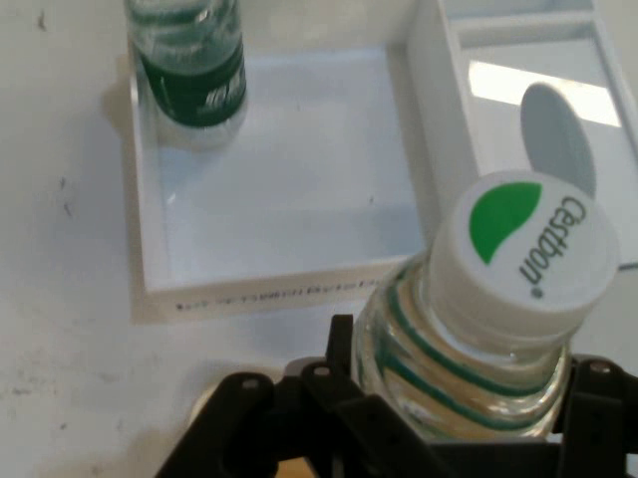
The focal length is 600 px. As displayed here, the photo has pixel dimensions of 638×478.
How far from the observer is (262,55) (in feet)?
1.502

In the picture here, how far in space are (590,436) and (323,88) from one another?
1.255 feet

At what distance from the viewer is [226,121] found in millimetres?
398

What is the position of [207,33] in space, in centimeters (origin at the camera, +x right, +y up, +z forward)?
(-5.9, 10.9, 32.3)

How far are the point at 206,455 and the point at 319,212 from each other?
1.054 ft

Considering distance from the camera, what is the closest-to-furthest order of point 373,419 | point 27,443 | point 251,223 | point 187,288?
point 373,419 → point 187,288 → point 27,443 → point 251,223

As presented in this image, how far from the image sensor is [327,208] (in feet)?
1.388

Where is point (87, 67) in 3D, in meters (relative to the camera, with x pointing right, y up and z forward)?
(-0.172, 0.127, 0.450)

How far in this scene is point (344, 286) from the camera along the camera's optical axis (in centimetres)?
36.3

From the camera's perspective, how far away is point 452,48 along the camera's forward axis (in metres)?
0.377

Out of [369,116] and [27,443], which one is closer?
[27,443]

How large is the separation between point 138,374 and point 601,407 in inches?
12.39

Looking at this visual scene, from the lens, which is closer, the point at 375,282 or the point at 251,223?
the point at 375,282

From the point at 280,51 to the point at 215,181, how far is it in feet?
0.378

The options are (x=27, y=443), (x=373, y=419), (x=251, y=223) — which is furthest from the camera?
(x=251, y=223)

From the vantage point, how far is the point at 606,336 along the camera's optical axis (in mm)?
407

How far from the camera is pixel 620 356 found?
0.403m

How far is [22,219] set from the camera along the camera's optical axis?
1.333 ft

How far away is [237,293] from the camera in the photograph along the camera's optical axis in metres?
0.345

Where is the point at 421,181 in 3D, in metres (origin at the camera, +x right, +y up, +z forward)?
(0.073, 0.041, 0.435)

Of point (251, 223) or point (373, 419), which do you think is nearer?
point (373, 419)

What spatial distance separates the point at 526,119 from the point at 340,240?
0.464 feet

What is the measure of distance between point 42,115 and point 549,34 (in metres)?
0.349
